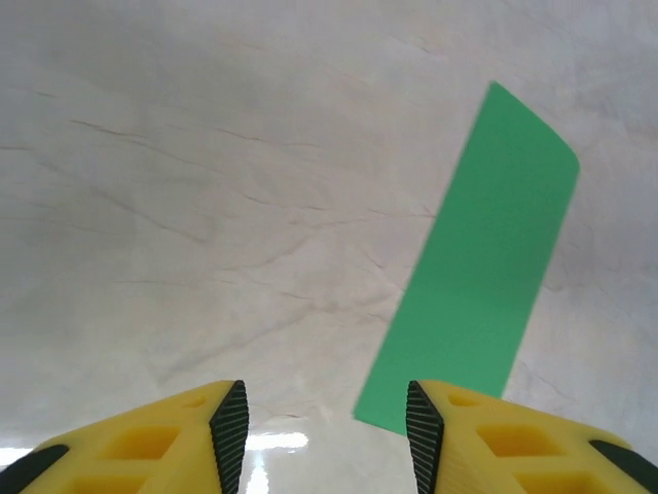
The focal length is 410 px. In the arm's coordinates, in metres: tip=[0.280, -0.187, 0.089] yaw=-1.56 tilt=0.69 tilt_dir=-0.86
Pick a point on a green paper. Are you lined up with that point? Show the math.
Green paper: at (458, 326)
Spot straight below the gripper: (224, 336)
Error right in the picture: about 0.128 m
Error up in the picture: about -0.012 m, ignoring height (the point only appears above the landing spot because of the viewpoint)
Picture right, in the arm's axes = (cos(yaw), sin(yaw)) = (cos(-1.56), sin(-1.56)) = (0.011, -1.000)
Picture up, in the arm's axes = (-sin(yaw), cos(yaw)) = (1.000, 0.011)
Move = error right * picture right + error up * picture up = 0.128 * (0.011, -1.000) + (-0.012) * (1.000, 0.011) = (-0.011, -0.128) m
Target = tip + move = (0.280, -0.187) + (-0.011, -0.128) = (0.269, -0.315) m
Length of the move = sqrt((-0.011)^2 + (-0.128)^2) = 0.128 m
Lined up (within 0.02 m)? 0.128 >= 0.02, so no
